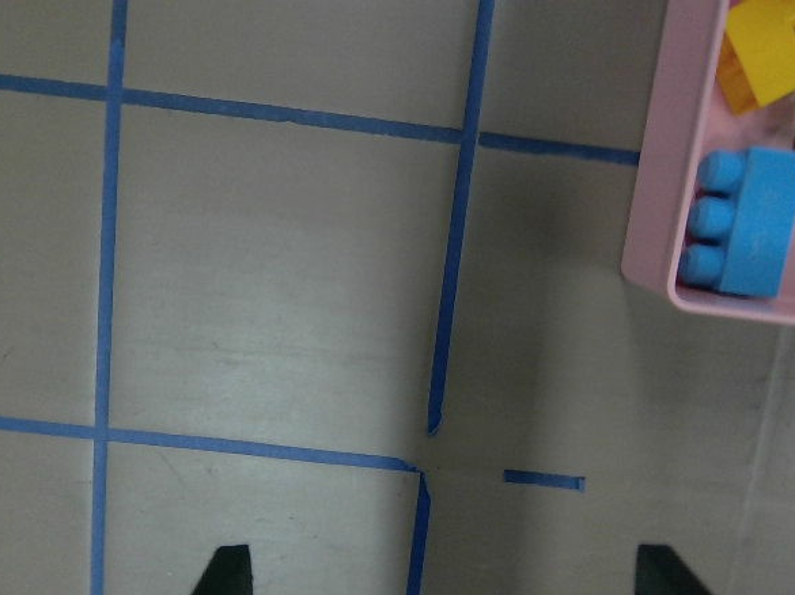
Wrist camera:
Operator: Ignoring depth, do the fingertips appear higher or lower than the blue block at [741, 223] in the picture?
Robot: lower
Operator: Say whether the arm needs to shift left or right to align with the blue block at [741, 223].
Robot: right
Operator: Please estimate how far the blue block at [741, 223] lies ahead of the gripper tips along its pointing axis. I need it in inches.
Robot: around 10.1 inches
